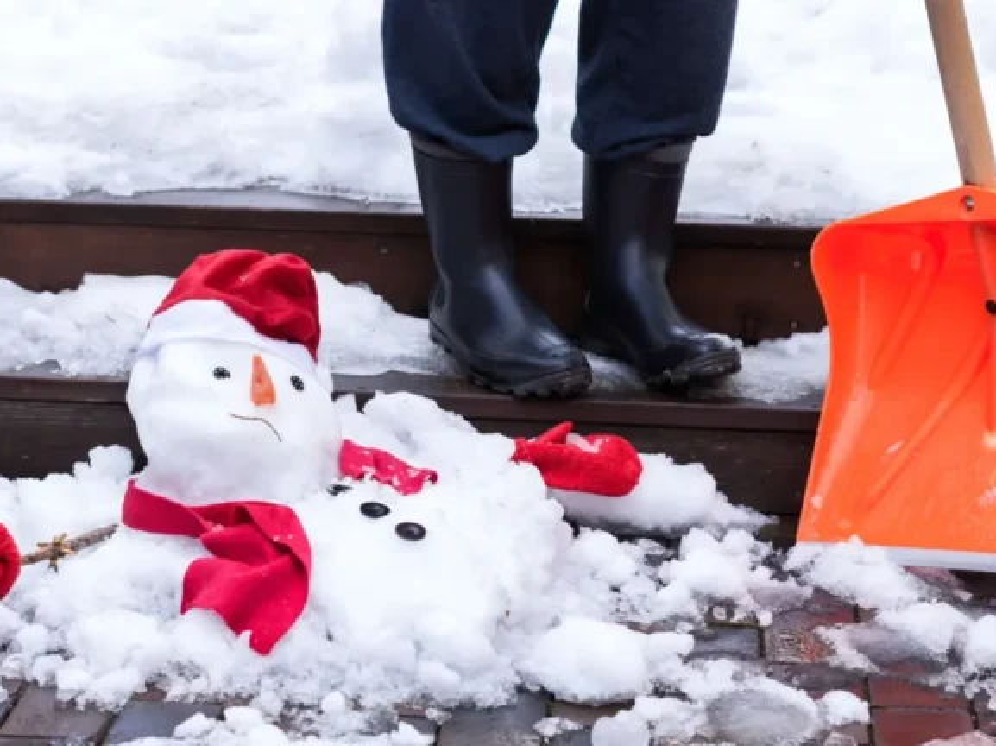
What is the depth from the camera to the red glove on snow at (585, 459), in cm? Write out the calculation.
Edges: (514, 448), (642, 469)
True size parallel to the image plane ≈ 15.3 cm
Apparent size = √((642 - 514)² + (469 - 448)²) = 130 px
Focal length ≈ 3520 px
Distance from the camera = focal length · true size / apparent size = 3520 · 15.3 / 130 = 414.3 cm
